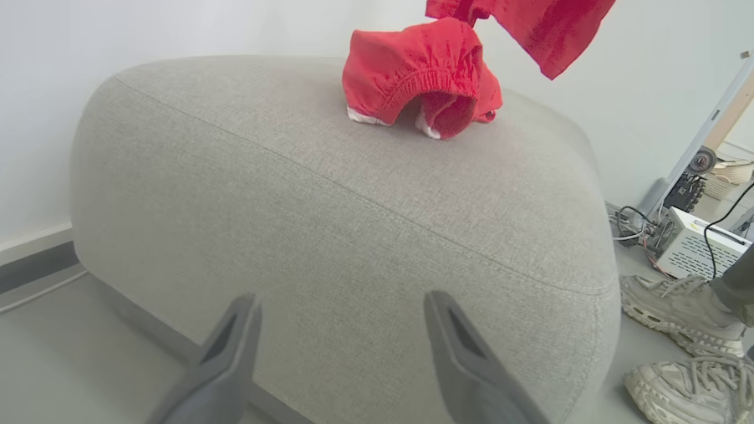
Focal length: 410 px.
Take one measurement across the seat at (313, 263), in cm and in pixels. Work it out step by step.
Physical size ≈ 53.6 cm
Endpoints: (72, 215), (619, 326)
Apparent size = √((619 - 72)² + (326 - 215)²) = 558 px
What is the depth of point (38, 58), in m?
0.459
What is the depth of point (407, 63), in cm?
32.4
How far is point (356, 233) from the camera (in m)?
0.313
